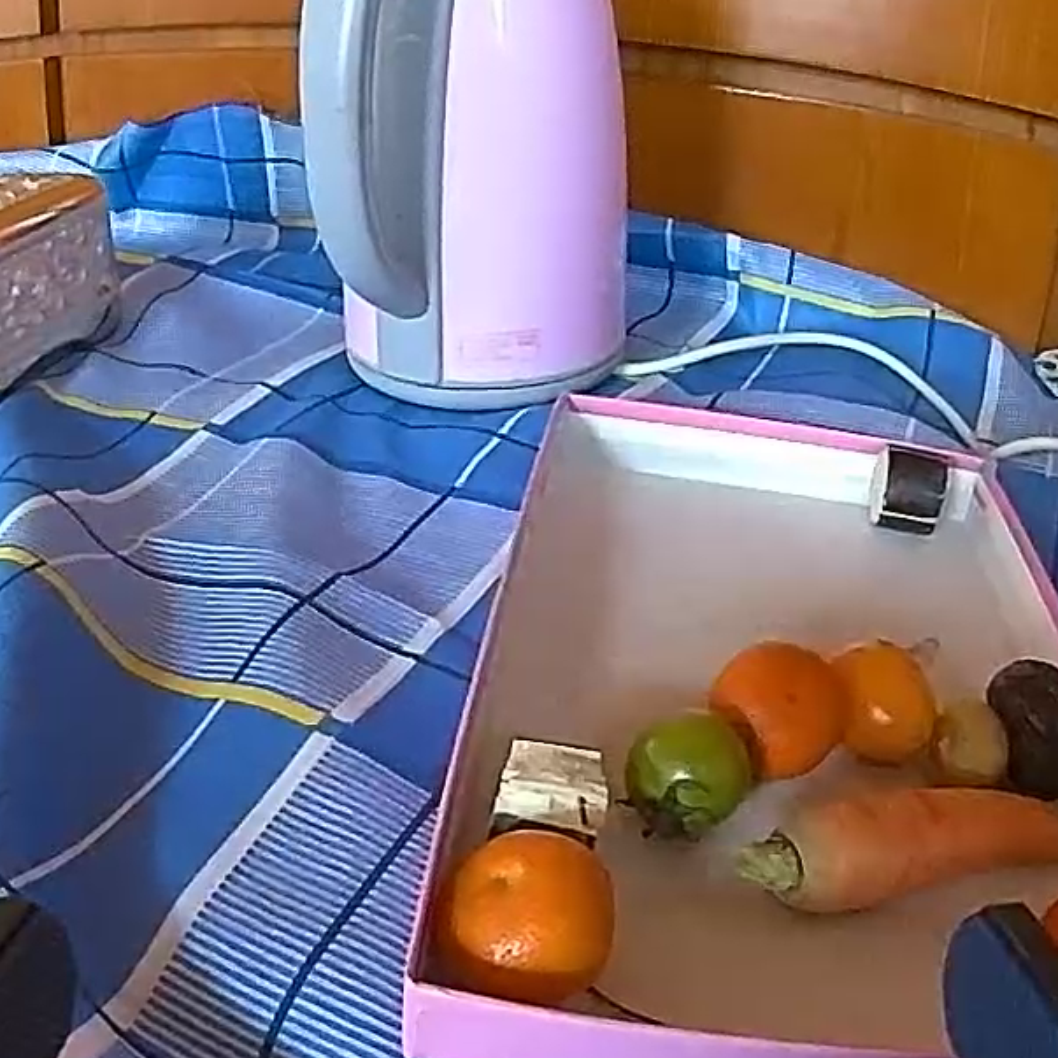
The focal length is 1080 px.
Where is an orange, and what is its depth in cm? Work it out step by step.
Location: (520, 927)
Edges: (442, 892), (611, 934)
Apparent size = sqrt((611 - 442)^2 + (934 - 892)^2) = 174 px
Physical size: about 3.7 cm
Depth = focal length * physical size / apparent size = 1080 * 3.7 / 174 = 23.0 cm
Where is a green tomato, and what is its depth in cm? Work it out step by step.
Location: (686, 769)
Edges: (632, 804), (743, 742)
Apparent size = sqrt((743 - 632)^2 + (804 - 742)^2) = 127 px
Physical size: about 3.3 cm
Depth = focal length * physical size / apparent size = 1080 * 3.3 / 127 = 28.1 cm
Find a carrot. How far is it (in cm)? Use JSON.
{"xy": [862, 848], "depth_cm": 24.6}
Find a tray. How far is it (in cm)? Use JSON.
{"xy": [676, 539], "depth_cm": 41.2}
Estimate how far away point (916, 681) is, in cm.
30.0
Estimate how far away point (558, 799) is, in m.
0.254
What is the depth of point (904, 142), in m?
0.574
